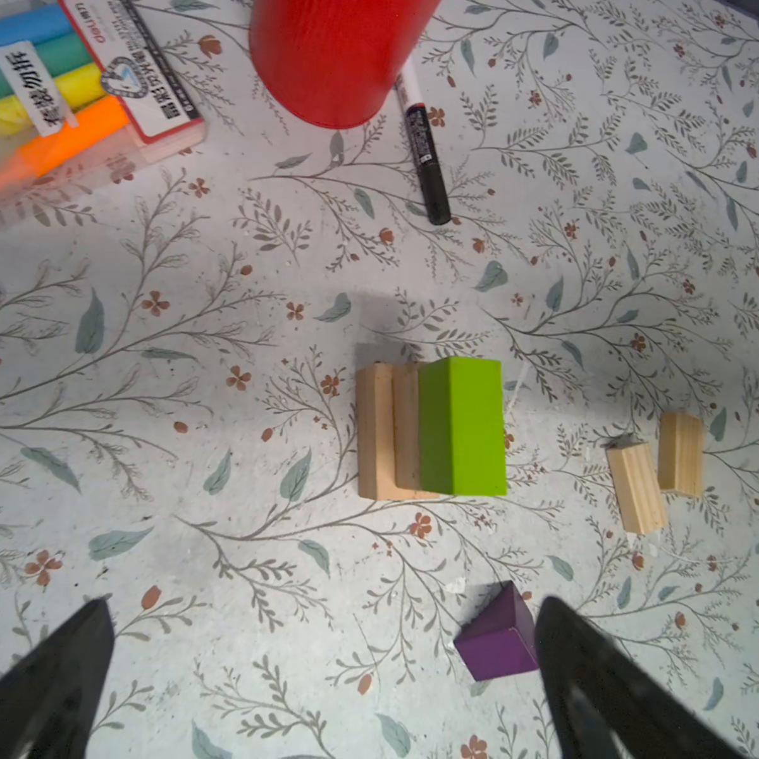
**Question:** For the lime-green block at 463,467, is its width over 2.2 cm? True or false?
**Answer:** true

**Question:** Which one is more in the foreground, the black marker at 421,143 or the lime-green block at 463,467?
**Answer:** the lime-green block

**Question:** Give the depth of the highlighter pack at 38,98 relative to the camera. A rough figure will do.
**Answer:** 23 cm

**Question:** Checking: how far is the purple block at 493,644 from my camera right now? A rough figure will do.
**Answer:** 26 cm

